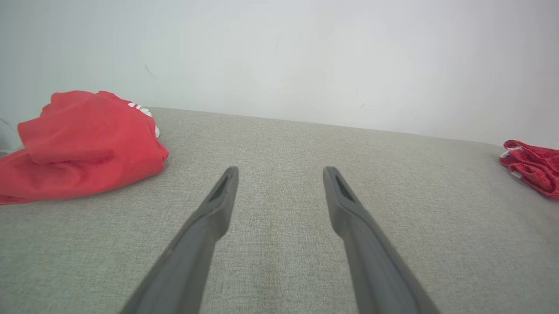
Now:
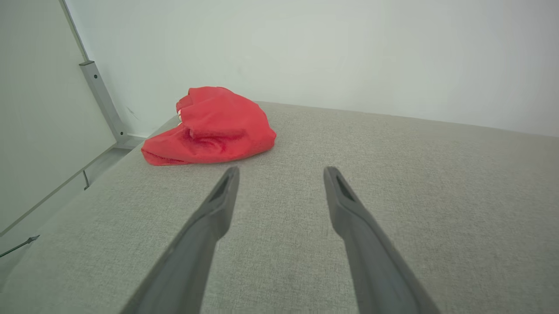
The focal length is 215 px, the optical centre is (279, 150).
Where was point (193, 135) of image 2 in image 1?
[36, 161]
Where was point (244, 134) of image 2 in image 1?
[113, 156]
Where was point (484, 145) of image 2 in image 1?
[401, 152]
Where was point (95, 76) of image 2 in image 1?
out of view
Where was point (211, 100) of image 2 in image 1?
[67, 109]
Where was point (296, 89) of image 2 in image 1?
[219, 95]
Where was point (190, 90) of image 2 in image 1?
[54, 95]
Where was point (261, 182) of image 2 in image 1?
[137, 223]
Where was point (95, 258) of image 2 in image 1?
out of view
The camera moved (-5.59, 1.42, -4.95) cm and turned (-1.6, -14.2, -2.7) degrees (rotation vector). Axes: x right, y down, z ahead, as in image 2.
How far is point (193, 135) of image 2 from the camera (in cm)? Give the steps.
In image 1: (36, 161)
Lens distortion: too large to triangulate
Depth ≈ 27.8 cm
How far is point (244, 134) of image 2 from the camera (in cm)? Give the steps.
In image 1: (113, 156)
Lens distortion: small
Without the rotation = (113, 156) rotated by (1.6, 14.2, 2.7) degrees = (186, 144)
Disparity in x = 186 − 244 = -58 px
Pixels from centre = 186 − 279 = -93 px
Depth = (focal length × move right − pixels from centre × move ahead) / disparity = (215 × (-5.59) − (-93) × (-4.95)) / (-58) = (-1201.85 − 460.35) / (-58) = -1662.2 / (-58) = 28.7 cm
